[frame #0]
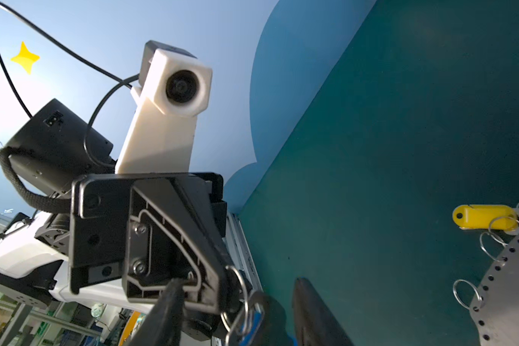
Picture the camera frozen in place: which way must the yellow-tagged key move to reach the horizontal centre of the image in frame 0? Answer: left
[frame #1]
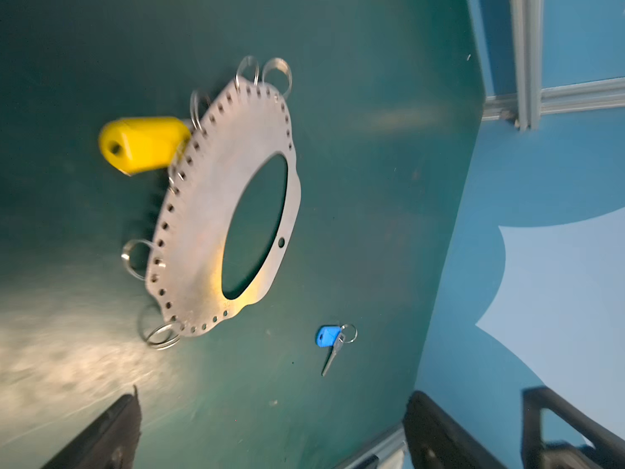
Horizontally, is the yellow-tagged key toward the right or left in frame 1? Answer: left
